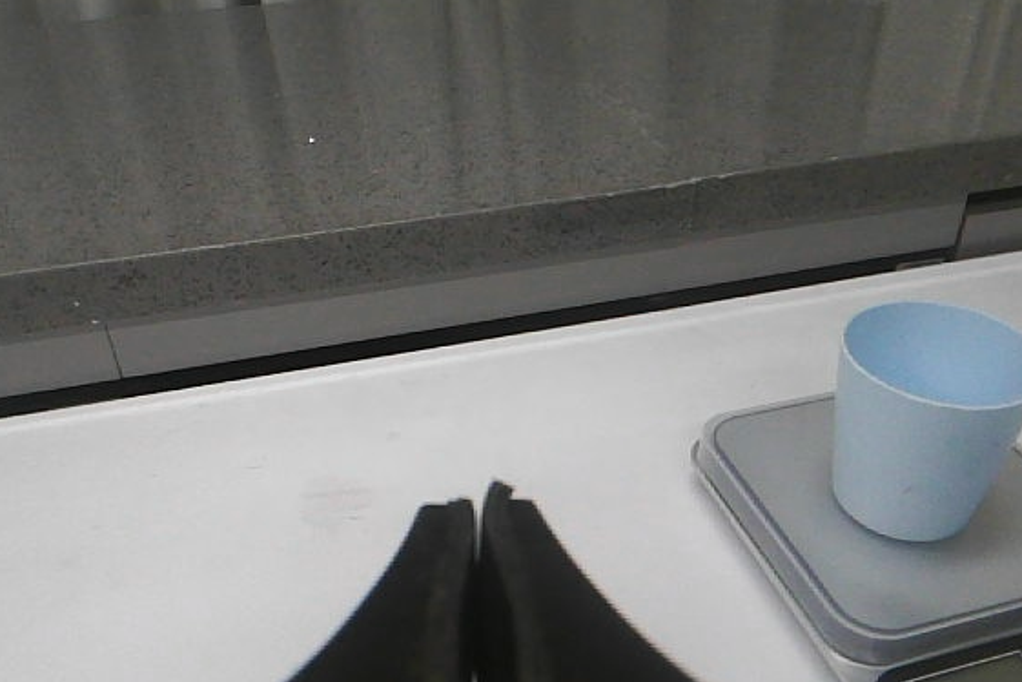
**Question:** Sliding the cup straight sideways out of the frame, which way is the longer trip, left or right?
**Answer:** left

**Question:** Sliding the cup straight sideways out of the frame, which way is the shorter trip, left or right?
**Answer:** right

